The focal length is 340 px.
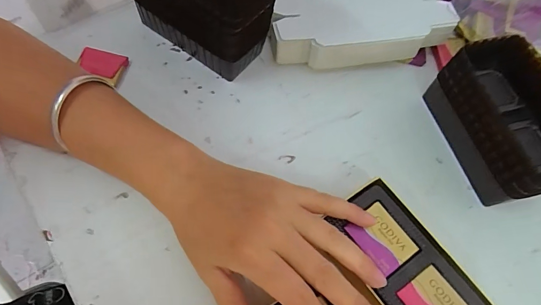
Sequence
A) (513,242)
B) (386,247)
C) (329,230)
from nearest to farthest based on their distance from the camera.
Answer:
(329,230), (386,247), (513,242)

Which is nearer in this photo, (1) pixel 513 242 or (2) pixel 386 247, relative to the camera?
(2) pixel 386 247

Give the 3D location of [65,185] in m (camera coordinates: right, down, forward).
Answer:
(-0.152, 0.024, 0.238)

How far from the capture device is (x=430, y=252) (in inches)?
9.01

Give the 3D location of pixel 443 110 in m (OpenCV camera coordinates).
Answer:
(0.140, -0.033, 0.303)

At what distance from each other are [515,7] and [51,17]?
17.09 inches

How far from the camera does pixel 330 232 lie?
20.1 centimetres

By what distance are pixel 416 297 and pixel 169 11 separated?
26.8cm

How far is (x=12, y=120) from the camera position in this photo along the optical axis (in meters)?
0.224

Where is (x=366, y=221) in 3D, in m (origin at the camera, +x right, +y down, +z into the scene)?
(0.060, 0.044, 0.222)

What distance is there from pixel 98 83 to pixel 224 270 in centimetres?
15.4

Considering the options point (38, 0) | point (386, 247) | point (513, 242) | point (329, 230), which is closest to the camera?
point (329, 230)

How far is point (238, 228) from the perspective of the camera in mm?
190

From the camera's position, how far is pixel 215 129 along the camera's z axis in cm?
28.2

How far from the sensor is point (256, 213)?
19.7 cm

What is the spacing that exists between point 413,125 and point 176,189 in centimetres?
21.1

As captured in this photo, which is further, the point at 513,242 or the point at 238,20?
the point at 513,242

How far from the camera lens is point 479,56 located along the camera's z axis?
0.300m

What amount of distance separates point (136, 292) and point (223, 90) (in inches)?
6.89

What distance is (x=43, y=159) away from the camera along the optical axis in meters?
0.245

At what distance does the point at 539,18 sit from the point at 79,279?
0.454 m

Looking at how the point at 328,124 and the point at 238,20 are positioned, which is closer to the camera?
the point at 238,20

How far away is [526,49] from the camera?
28.5 cm
